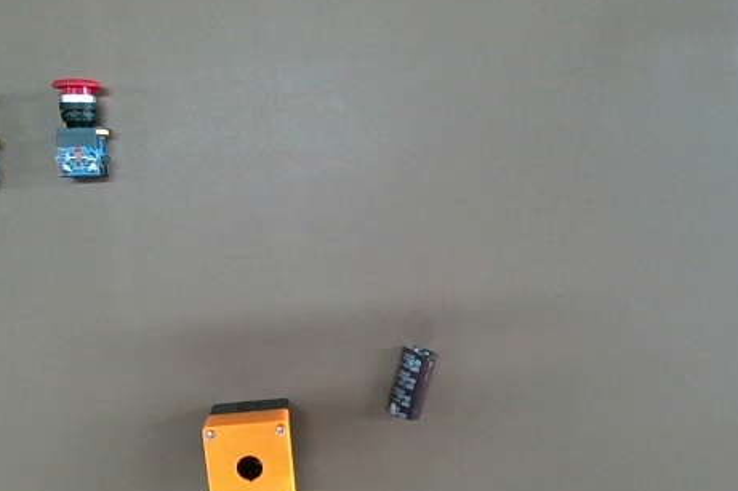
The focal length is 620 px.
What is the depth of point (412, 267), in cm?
55.6
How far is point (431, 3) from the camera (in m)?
0.51
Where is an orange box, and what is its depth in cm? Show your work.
Pixel: (245, 437)
Edge pixels: (205, 460), (291, 453)
Span in pixels = √((291 - 205)² + (460 - 453)²) = 86 px
Physical span ≈ 7.2 cm
Depth = focal length × physical span / span in pixels = 620 × 7.2 / 86 = 51.9 cm
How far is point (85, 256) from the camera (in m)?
0.55
